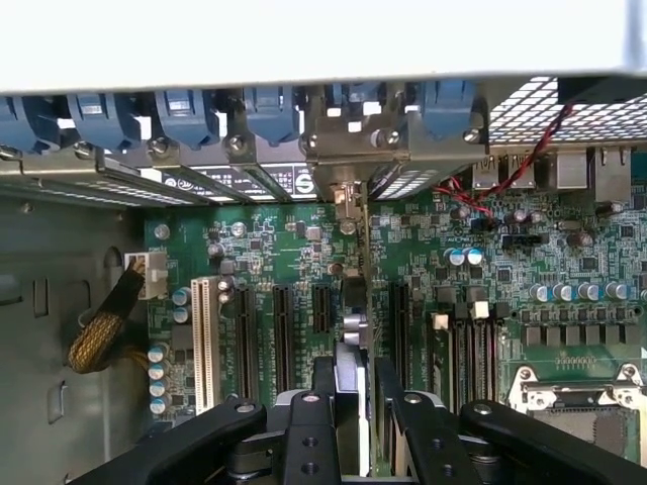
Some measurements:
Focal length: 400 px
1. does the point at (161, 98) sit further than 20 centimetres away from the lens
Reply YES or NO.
NO.
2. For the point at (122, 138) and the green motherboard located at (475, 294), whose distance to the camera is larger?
The green motherboard located at (475, 294).
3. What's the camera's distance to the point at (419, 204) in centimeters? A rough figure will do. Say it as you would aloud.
Twenty-one centimetres.
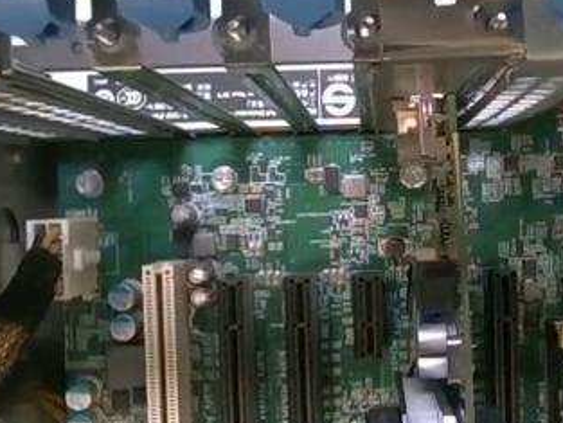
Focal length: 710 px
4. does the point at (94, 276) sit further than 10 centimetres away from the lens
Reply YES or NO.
YES.
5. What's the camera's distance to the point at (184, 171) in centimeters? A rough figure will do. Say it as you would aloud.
Twenty-three centimetres.
